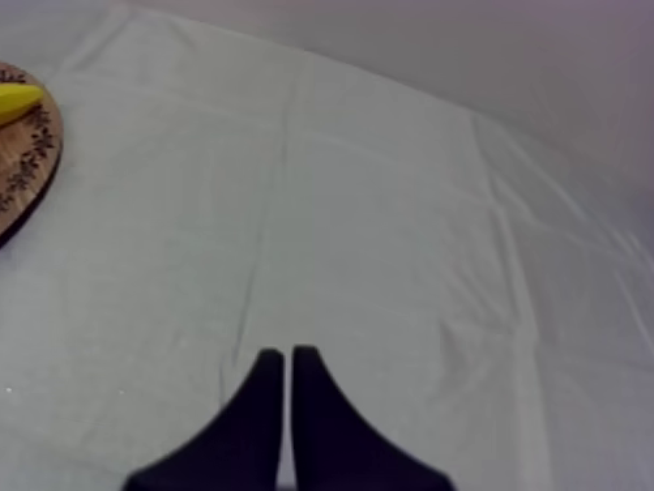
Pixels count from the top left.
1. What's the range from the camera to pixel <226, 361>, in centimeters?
approximately 28.7 centimeters
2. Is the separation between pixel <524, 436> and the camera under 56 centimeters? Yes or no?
yes
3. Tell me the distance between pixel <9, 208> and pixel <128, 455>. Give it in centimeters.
approximately 18.9 centimeters
